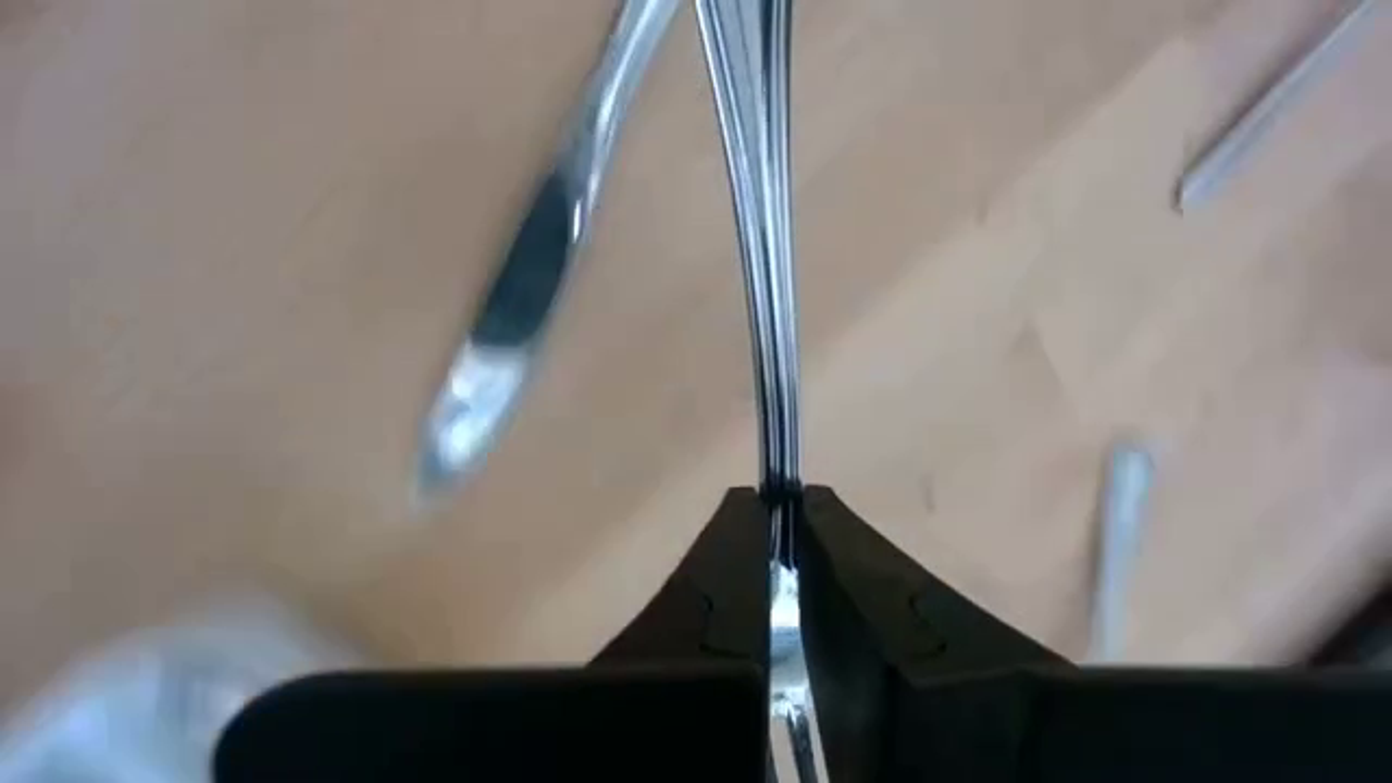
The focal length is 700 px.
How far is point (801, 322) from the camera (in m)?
0.22
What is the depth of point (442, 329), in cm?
18.6
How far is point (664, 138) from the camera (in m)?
0.19
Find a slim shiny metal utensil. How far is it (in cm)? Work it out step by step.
Position in the image: (490, 368)
Opposite edges: (518, 233), (573, 259)
Apparent size = √((573 - 518)² + (259 - 233)²) = 61 px
Physical size ≈ 1.6 cm
Depth = focal length × physical size / apparent size = 700 × 1.6 / 61 = 18.4 cm
